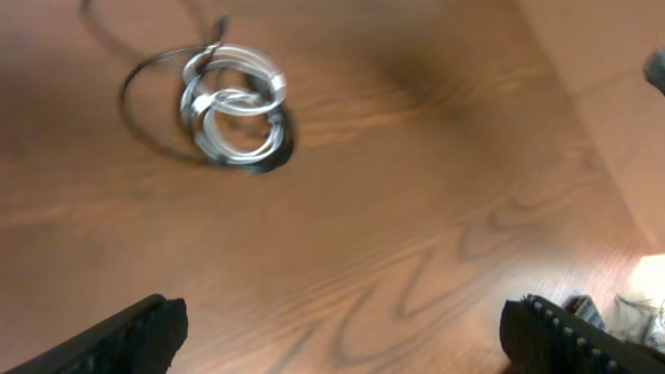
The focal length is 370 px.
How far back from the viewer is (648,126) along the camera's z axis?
0.76 metres

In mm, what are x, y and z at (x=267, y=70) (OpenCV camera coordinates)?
(-79, -143, 460)

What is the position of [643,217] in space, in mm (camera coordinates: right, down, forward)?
(711, 69, 815)

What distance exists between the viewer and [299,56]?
49.3 centimetres

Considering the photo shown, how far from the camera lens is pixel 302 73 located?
1.596 feet

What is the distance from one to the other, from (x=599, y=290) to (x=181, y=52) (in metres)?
0.78

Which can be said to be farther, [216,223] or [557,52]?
[557,52]

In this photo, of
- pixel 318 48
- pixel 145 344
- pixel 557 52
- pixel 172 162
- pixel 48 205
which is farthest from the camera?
pixel 557 52

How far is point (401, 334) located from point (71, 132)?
39.9 cm

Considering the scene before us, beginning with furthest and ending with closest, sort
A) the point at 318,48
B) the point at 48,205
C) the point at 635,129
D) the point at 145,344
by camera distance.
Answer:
the point at 635,129 > the point at 318,48 > the point at 48,205 > the point at 145,344

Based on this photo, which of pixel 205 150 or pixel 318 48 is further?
pixel 318 48

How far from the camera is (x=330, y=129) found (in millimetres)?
482

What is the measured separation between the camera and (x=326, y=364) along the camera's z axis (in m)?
0.38

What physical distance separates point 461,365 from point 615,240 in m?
0.53

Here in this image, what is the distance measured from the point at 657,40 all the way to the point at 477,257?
604 millimetres

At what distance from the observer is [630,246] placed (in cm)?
77.5

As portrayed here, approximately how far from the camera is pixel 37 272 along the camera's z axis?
298 mm

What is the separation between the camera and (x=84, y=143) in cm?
34.1

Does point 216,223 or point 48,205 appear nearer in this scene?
point 48,205

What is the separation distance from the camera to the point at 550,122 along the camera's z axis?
771 millimetres

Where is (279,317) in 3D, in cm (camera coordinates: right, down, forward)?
(-5.3, 13.1, 37.7)

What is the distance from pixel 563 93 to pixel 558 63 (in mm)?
73

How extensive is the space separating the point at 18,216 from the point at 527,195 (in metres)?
0.69
